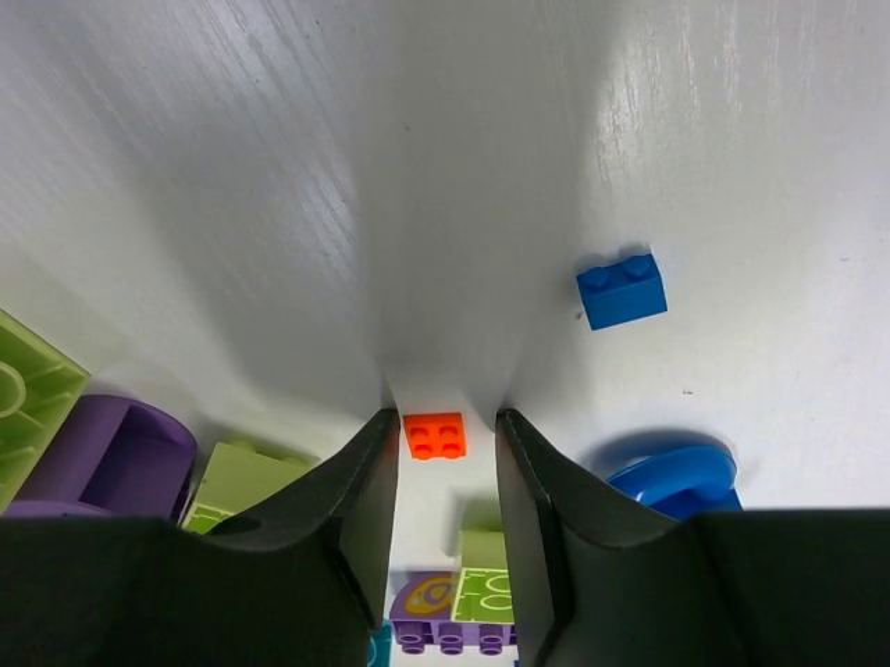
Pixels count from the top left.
In the camera image, the blue brick @ (622,292) is present on which side of the lime green brick @ (42,382): right or left?
right
If this image were projected onto a thin screen and watched from behind the screen, would the small orange lego @ (434,434) appear to the left or right of the lime green brick @ (42,382)?
left
If the blue brick @ (622,292) is towed to the left on screen, is it being pulled toward the small orange lego @ (434,434)?
yes
